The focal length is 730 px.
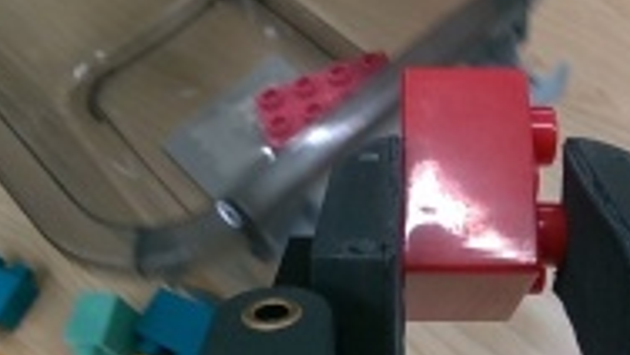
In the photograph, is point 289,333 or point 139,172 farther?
point 139,172

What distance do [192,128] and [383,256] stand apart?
0.285 metres

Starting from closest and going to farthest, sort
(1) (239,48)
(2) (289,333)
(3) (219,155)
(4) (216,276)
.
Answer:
(2) (289,333) → (4) (216,276) → (3) (219,155) → (1) (239,48)

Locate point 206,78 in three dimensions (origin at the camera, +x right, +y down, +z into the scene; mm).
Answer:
(-52, -49, 368)

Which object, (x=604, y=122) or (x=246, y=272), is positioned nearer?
(x=246, y=272)

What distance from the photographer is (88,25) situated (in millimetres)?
383

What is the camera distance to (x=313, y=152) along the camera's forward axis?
0.575ft

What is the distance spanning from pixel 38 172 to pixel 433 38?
10.3 centimetres

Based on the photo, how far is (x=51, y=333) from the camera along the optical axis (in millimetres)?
314

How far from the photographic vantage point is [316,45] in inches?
14.28

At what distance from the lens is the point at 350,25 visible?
0.364 m

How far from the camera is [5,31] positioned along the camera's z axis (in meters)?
0.348

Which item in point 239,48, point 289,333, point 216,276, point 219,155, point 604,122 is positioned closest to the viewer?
point 289,333

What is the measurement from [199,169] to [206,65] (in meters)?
0.063

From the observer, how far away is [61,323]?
12.43 inches

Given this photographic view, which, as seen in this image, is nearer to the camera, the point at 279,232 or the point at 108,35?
the point at 279,232

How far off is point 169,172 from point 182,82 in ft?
0.173

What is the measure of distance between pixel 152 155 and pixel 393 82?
0.194m

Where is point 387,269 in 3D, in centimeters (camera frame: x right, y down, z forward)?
(0.7, 0.9, 7.4)

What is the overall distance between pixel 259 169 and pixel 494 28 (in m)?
0.071

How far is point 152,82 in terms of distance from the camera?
37.4 centimetres

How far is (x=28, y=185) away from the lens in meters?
0.188

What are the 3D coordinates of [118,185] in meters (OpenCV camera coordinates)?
(-0.087, 0.003, 0.346)
